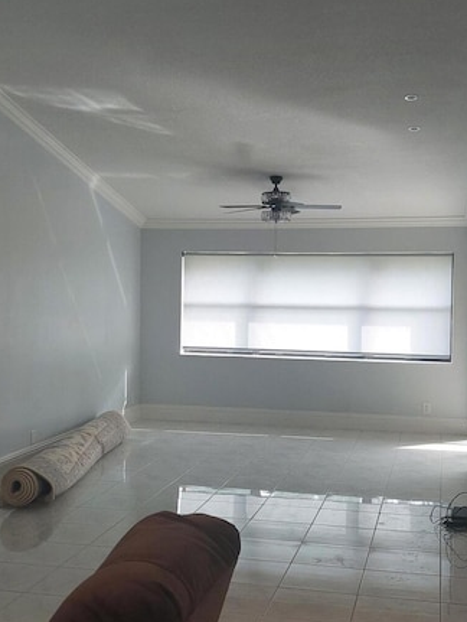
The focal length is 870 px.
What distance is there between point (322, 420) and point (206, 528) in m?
8.49

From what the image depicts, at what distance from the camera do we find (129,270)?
10.3 m

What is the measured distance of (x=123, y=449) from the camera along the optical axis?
8.40 metres

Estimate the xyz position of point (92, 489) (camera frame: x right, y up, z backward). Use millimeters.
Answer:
(-1074, -1364, -6636)

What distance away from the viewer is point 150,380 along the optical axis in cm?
1073

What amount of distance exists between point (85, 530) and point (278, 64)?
3.28 meters

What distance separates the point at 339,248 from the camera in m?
10.3

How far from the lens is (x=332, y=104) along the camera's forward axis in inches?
254

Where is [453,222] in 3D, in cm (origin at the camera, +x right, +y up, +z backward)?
(248, 99, -983)

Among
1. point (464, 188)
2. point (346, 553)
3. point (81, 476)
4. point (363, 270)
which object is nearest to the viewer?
point (346, 553)

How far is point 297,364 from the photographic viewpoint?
1032 cm

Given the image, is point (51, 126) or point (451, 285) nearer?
point (51, 126)

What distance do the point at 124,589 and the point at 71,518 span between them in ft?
14.9

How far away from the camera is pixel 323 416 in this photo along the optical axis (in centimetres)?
1015

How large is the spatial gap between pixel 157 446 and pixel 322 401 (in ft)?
8.03

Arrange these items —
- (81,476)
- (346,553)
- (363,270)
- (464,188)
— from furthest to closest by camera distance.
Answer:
1. (363,270)
2. (464,188)
3. (81,476)
4. (346,553)

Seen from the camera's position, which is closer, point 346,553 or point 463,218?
point 346,553

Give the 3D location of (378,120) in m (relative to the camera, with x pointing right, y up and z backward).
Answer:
(1.12, 1.48, -6.73)

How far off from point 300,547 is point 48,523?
5.55ft

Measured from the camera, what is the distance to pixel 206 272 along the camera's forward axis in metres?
10.7

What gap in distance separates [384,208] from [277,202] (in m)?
1.92

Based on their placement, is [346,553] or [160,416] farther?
[160,416]

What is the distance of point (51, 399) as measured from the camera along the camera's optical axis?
25.6 feet
